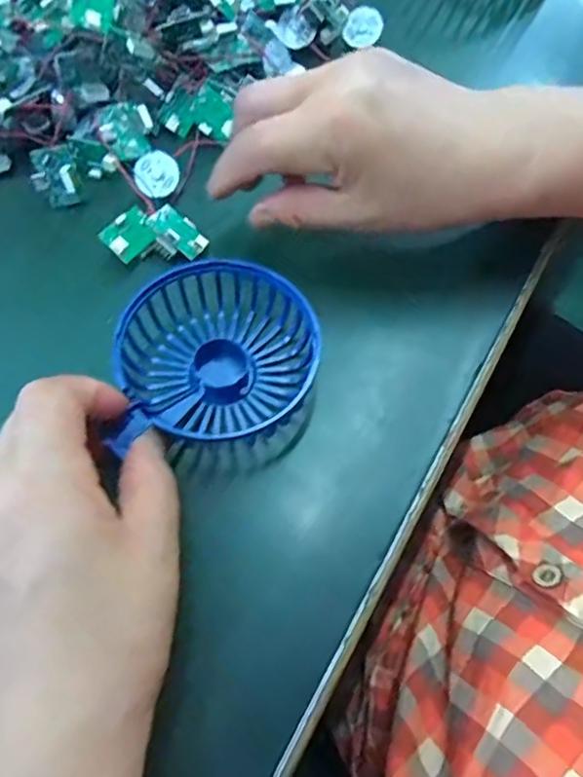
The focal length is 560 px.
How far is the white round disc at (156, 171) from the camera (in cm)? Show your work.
Endpoints: (156, 149), (156, 199)
Real size ≈ 2.7 cm
Apparent size = 199 - 149 = 50 px
Depth = focal length × real size / apparent size = 560 × 2.7 / 50 = 30.2 cm
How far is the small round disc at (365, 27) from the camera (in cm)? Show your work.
Endpoints: (362, 5), (362, 48)
Real size ≈ 2.6 cm
Apparent size = 48 - 5 = 43 px
Depth = focal length × real size / apparent size = 560 × 2.6 / 43 = 33.9 cm
